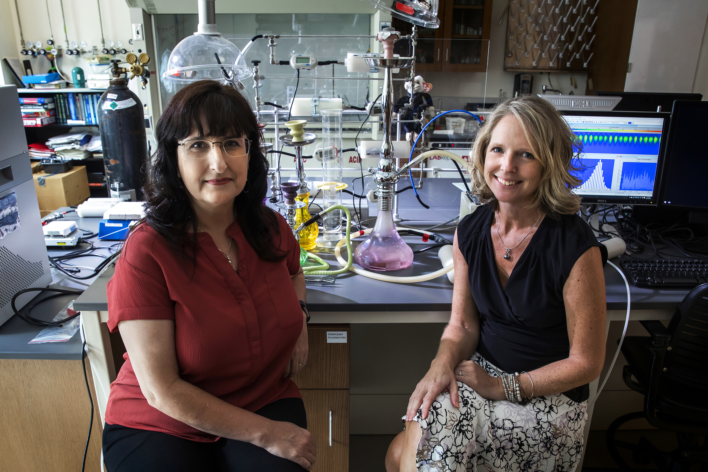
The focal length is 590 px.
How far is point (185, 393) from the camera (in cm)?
140.9
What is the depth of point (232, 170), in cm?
149.7
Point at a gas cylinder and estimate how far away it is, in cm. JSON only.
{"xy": [123, 139], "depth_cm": 234.0}
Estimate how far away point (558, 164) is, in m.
1.548
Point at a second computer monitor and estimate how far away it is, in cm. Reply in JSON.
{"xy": [619, 155], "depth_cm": 203.0}
